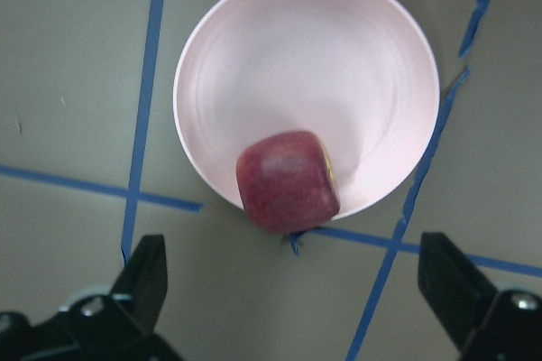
Before approaching the plate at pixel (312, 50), the arm must first move 24 millimeters right and 74 millimeters up.
Measured from the fingertips, the apple is 135 millimeters away.
